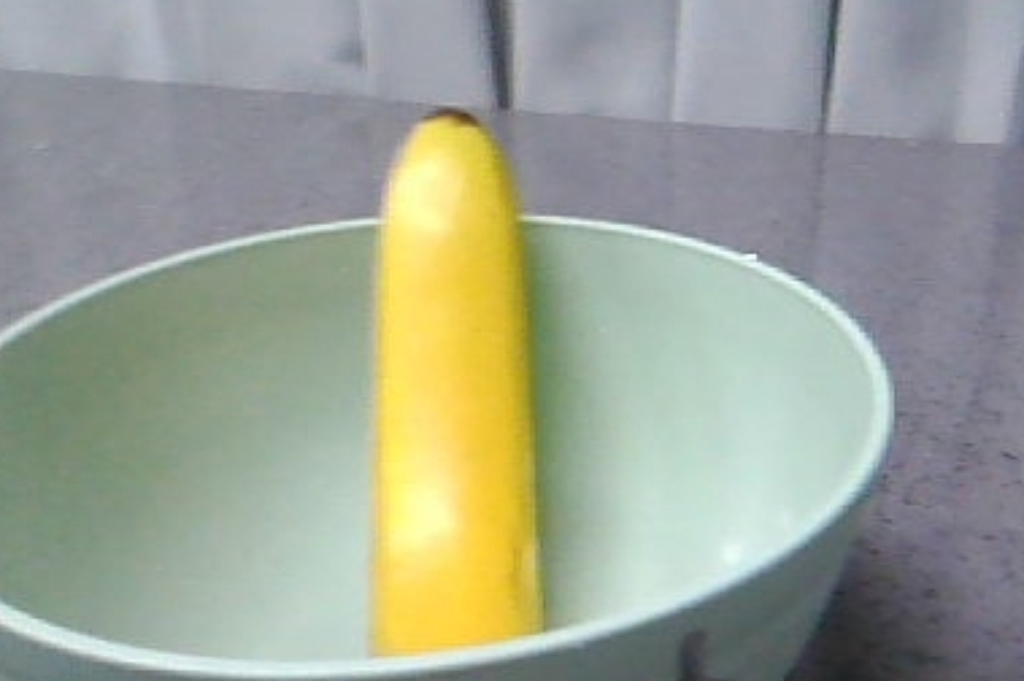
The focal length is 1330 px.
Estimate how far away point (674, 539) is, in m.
0.350
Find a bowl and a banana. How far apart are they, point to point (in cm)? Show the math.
Bowl: at (133, 503), depth ≈ 32.7 cm
Banana: at (452, 422), depth ≈ 31.8 cm
Gap in the image plane ≈ 8.1 cm
Depth gap = 32.7 - 31.8 = 0.9 cm
Total distance = sqrt(gap in the image plane^2 + depth gap^2) = sqrt(8.1^2 + 0.9^2) = 8.1 cm
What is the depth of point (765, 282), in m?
0.333
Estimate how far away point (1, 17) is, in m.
0.874
